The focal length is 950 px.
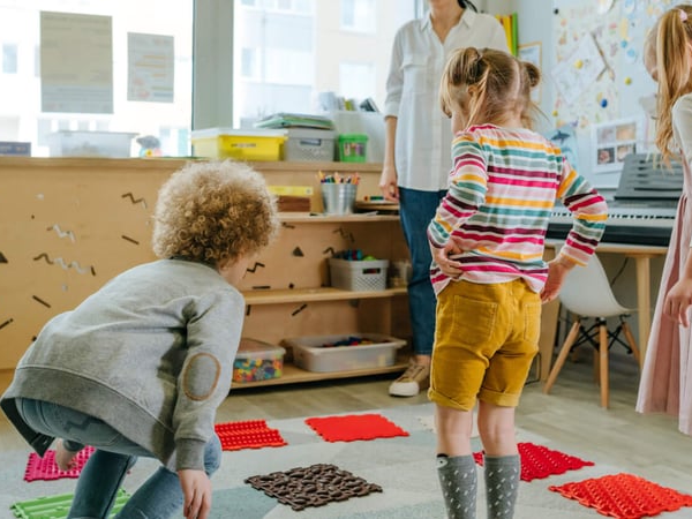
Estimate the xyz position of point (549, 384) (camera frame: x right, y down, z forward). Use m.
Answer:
(0.71, 0.44, 3.29)

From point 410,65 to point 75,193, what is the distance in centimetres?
124

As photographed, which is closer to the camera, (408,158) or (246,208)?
(246,208)

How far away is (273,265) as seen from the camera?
144 inches

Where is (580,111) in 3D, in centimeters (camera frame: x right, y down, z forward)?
(101, -64, 404)

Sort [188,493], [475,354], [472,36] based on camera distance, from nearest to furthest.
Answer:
[188,493], [475,354], [472,36]

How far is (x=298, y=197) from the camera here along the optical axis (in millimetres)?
3519

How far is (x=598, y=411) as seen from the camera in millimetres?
3051

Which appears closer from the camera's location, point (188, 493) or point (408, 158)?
point (188, 493)

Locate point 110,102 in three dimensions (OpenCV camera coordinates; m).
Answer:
(-0.90, -0.60, 3.64)

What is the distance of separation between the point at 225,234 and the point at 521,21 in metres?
3.27

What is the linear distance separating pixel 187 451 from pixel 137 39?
8.97 feet

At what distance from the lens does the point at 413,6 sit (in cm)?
434

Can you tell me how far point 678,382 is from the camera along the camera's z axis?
1.75 meters

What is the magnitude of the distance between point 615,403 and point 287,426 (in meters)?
1.14

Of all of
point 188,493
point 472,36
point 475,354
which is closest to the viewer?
point 188,493

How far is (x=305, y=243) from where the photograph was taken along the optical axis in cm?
372

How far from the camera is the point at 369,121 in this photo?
156 inches

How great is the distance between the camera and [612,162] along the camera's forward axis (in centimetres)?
385

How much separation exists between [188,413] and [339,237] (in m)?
2.51

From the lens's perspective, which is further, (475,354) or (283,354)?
(283,354)

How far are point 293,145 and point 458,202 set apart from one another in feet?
7.16

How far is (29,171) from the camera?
322cm
